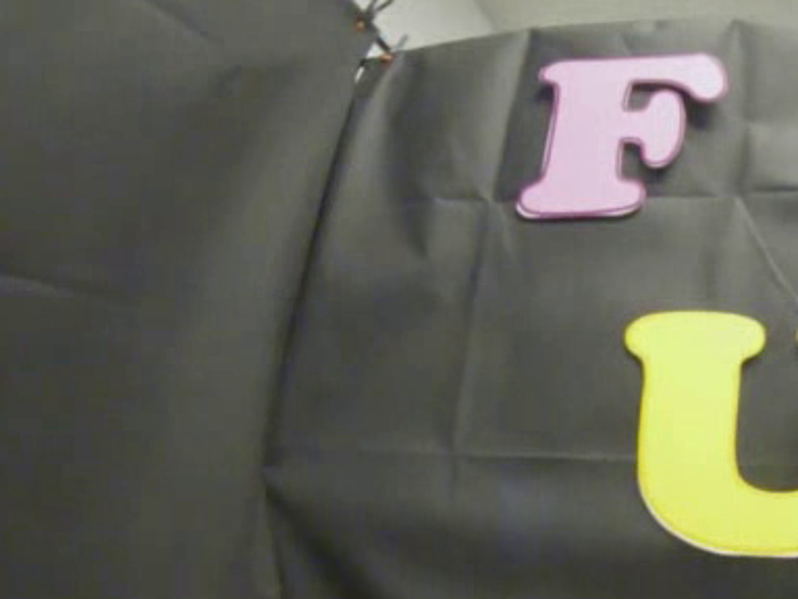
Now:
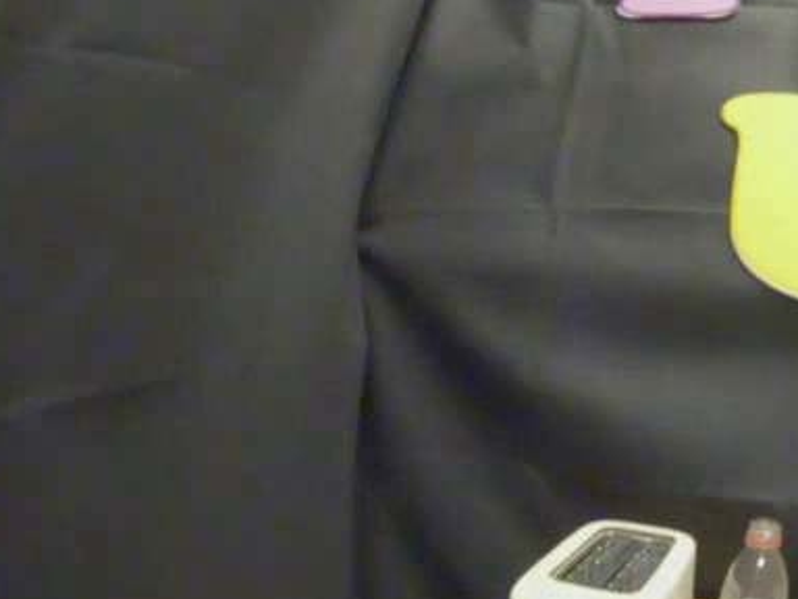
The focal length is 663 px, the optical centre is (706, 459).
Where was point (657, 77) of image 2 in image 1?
[560, 292]
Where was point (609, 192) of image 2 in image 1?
[510, 432]
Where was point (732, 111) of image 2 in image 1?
[636, 336]
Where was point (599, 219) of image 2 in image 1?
[501, 463]
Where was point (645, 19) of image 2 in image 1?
[545, 219]
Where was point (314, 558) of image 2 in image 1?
out of view
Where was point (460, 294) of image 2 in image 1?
[367, 538]
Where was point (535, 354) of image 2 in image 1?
out of view
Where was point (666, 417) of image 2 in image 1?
out of view
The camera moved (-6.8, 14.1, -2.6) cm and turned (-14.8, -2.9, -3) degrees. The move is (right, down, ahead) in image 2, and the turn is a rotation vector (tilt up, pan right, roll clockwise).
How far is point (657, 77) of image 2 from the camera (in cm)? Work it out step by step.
In image 1: (560, 292)
Lens distortion: too large to triangulate
Depth by eye ≈ 76.7 cm
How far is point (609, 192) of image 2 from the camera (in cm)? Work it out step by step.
In image 1: (510, 432)
Lens distortion: too large to triangulate
Depth by eye ≈ 79.2 cm
